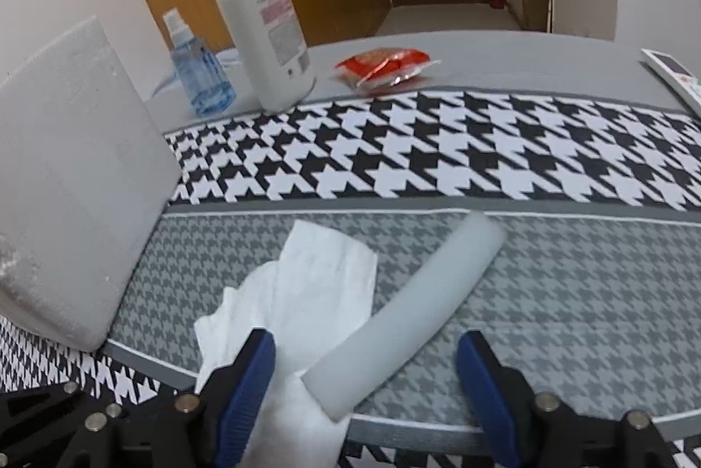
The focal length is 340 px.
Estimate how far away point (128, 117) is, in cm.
18.9
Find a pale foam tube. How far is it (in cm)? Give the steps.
Pixel: (410, 308)
Edge pixels: (392, 297), (431, 337)
Size in pixels = √((431 - 392)² + (337 - 297)²) = 56 px
Physical size ≈ 2.3 cm
Depth = focal length × physical size / size in pixels = 340 × 2.3 / 56 = 14.0 cm
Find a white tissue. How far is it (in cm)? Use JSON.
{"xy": [310, 291], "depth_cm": 15.0}
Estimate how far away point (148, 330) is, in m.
0.17
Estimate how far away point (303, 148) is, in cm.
23.7
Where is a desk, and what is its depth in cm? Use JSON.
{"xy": [588, 291], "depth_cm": 12.7}
